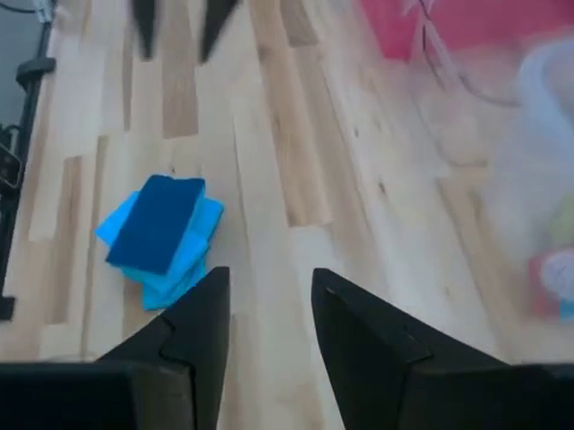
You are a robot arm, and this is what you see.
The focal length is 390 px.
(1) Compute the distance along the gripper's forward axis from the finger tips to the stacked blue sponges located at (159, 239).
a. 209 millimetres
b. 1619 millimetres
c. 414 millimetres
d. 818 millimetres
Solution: a.
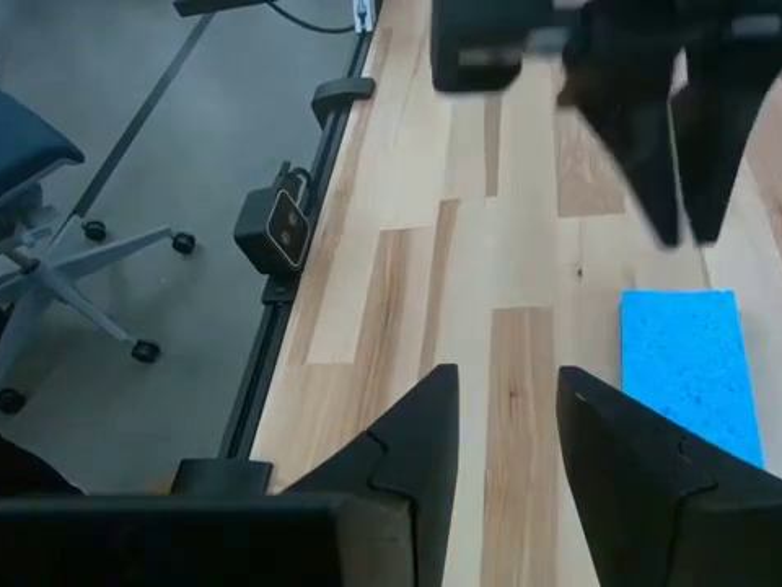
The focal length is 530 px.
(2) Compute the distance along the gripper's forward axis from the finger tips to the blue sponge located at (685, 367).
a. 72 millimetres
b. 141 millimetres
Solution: b.
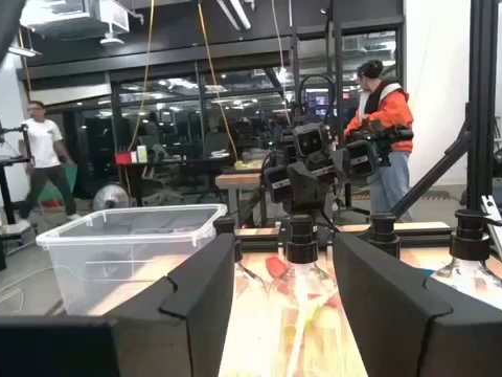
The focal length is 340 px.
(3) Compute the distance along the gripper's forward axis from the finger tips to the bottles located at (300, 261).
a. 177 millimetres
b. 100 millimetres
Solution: a.
